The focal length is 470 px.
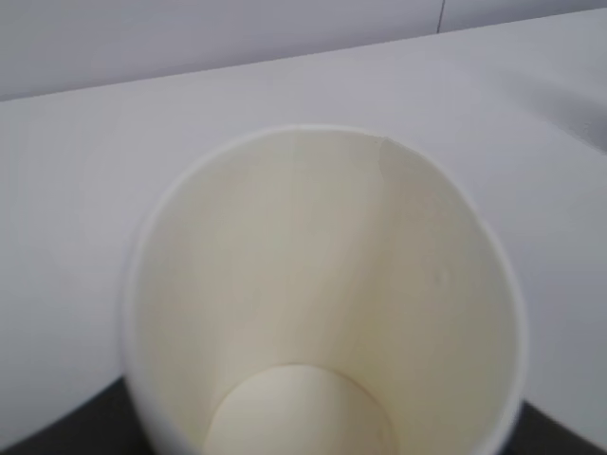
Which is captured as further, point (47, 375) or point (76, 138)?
point (76, 138)

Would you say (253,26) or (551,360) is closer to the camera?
(551,360)

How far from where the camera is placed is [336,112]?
1.016 feet

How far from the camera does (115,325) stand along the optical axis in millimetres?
165

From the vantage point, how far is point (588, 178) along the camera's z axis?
25.7cm

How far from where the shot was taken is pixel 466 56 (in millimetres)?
407

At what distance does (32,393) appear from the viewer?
0.143 meters

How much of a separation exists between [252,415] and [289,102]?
219mm

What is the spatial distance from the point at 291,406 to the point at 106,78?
0.279 m

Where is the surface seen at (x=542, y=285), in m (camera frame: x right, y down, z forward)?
(0.096, 0.030, 0.190)

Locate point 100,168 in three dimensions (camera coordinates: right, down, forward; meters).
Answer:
(-0.106, -0.023, 0.244)

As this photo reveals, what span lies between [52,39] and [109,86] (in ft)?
0.141

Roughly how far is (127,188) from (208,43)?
0.174 m

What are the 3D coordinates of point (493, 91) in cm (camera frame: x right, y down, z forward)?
(14.0, -8.9, 34.7)

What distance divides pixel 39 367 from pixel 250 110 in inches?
7.87

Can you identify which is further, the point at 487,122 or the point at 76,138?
the point at 487,122

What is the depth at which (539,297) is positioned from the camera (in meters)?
0.185

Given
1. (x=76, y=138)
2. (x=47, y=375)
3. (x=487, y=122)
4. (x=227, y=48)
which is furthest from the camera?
(x=227, y=48)

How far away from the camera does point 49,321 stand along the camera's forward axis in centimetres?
16.5

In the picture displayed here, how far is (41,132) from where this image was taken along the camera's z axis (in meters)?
0.270

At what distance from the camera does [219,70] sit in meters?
0.358

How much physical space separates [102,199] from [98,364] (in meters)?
0.094

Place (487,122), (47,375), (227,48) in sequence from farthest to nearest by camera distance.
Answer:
(227,48)
(487,122)
(47,375)
